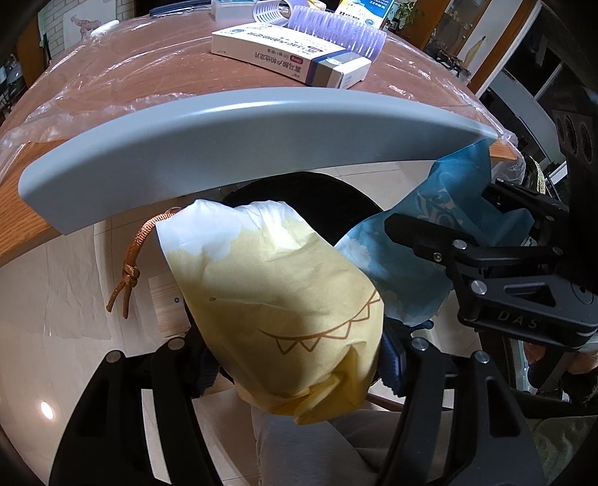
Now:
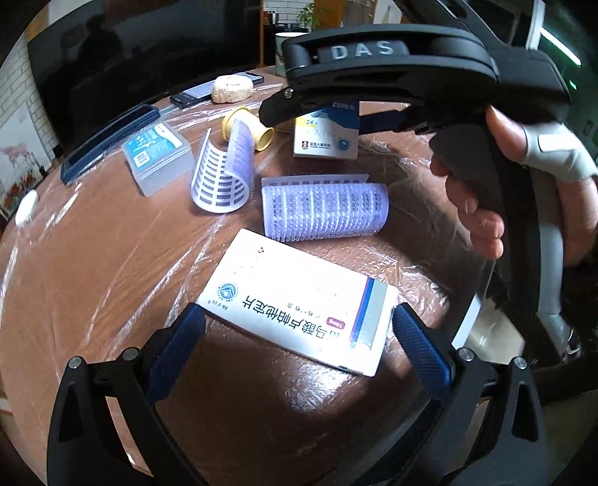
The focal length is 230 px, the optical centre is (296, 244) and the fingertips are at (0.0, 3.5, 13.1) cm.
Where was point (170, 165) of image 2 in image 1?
[246, 8]
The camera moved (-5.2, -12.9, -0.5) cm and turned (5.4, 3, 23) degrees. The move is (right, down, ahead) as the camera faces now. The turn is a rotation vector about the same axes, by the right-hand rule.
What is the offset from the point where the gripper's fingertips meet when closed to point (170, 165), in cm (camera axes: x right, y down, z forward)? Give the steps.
Match in image 1: (246, 8)
Lens distortion: too large to triangulate
Depth by eye ~ 15.7 cm
Right of the camera ~ -10.2 cm
Down from the camera ~ -6.4 cm
Offset = (right, down, depth) - fingertips = (-10.2, -6.4, 15.7) - (0.0, 3.5, 13.1) = (-10.2, -9.9, 2.6) cm
Would closing now pinch that exact spot? no
